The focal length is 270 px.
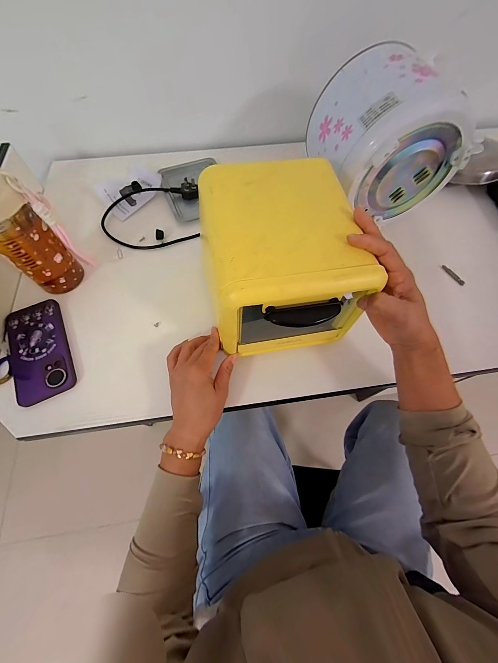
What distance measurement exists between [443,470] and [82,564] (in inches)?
55.34

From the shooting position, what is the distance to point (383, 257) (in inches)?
11.43

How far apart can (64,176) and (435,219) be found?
79.8cm

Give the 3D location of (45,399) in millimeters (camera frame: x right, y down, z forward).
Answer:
(-290, 97, 384)

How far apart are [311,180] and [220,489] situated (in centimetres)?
55.2

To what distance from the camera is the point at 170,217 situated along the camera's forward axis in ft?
1.746

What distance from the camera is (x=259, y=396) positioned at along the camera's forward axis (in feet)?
1.272

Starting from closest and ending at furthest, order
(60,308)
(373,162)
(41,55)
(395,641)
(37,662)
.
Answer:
(395,641) < (373,162) < (60,308) < (41,55) < (37,662)

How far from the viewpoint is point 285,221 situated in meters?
0.303

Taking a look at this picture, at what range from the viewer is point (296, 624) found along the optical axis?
228mm

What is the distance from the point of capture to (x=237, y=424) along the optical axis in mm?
580

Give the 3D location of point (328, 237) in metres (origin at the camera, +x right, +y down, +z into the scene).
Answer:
(0.088, -0.104, 0.296)

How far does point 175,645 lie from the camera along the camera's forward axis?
25.1 cm

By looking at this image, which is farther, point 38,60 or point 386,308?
point 38,60

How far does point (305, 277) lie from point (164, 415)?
267 mm

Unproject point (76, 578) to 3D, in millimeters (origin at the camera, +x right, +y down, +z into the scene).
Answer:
(-672, 965, 1048)

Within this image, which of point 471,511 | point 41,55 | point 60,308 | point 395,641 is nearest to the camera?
point 395,641

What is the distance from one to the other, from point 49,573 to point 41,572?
0.095ft

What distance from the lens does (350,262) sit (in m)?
0.282

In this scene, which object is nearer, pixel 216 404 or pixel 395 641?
pixel 395 641

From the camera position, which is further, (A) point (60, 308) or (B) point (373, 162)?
(A) point (60, 308)

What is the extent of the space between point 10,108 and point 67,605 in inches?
61.30

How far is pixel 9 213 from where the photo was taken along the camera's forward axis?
32.3cm
